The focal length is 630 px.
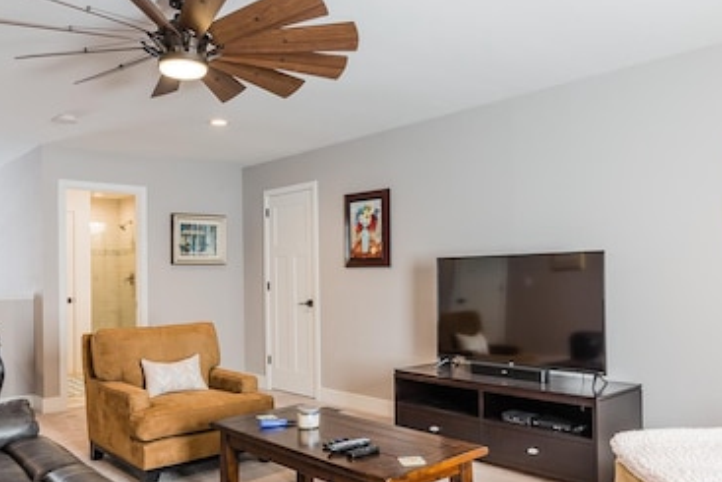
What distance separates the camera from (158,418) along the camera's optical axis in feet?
10.8

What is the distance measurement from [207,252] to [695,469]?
16.5ft

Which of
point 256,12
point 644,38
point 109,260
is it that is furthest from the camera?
point 109,260

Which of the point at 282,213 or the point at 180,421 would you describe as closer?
the point at 180,421

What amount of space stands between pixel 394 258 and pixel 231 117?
1676mm

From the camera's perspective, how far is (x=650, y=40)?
11.1 feet

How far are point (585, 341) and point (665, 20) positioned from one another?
169cm

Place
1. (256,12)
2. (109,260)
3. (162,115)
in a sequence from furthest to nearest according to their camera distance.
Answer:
1. (109,260)
2. (162,115)
3. (256,12)

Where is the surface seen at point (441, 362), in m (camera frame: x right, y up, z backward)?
(0.57, -0.88, -4.49)

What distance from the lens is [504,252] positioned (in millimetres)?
4352

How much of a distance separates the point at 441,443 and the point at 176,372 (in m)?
1.89

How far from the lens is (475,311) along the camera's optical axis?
415cm

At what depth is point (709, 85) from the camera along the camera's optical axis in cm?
346

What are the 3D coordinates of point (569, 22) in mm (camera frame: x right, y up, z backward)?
(990, 1039, -3100)

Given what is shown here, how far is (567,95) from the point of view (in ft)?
13.3

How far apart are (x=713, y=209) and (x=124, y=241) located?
20.0 ft

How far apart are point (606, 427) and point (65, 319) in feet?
14.7

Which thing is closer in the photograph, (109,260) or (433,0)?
(433,0)

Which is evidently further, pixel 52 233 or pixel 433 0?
pixel 52 233

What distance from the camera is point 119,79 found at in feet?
12.2

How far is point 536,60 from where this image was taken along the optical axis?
11.9 feet

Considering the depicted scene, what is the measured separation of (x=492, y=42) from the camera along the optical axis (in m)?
3.32

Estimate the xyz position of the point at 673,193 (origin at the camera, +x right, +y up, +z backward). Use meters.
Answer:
(1.73, 0.26, -3.58)
